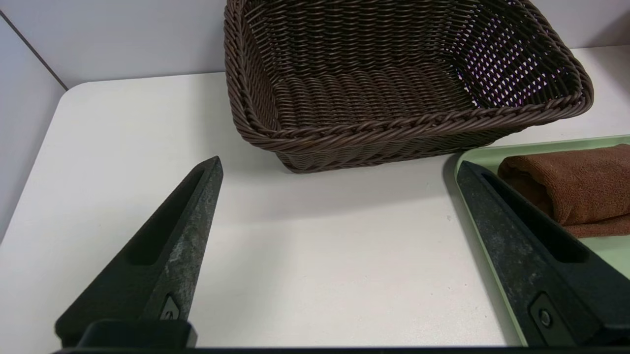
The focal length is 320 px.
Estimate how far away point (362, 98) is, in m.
0.37
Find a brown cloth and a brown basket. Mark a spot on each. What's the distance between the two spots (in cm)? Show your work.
Brown cloth: at (574, 182), depth ≈ 25.1 cm
Brown basket: at (375, 81), depth ≈ 38.2 cm
Offset in the image plane ≈ 18.0 cm
Depth offset = 38.2 - 25.1 = 13.1 cm
Straight-line distance = sqrt(offset in the image plane^2 + depth offset^2) = sqrt(18.0^2 + 13.1^2) = 22.3 cm
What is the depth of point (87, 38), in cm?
34.5
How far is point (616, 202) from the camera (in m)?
0.26
